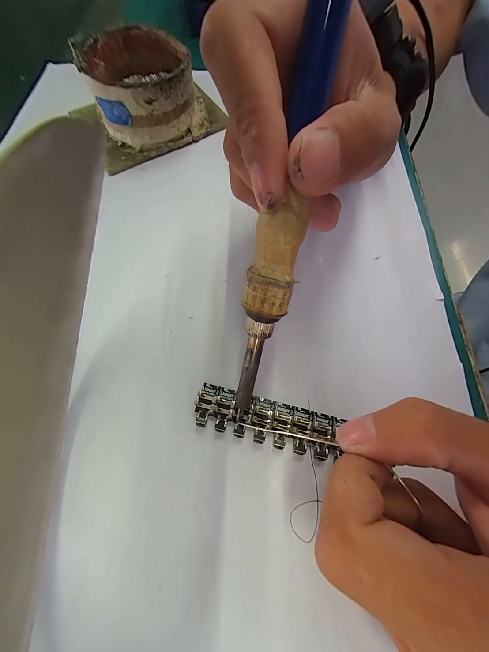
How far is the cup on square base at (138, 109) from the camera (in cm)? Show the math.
Endpoints: (69, 115), (191, 66)
True span: about 11.2 cm
Span in pixels = sqrt((191 - 69)^2 + (115 - 66)^2) = 131 px
Focal length: about 250 px
Distance from the camera = focal length * true span / span in pixels = 250 * 11.2 / 131 = 21.4 cm
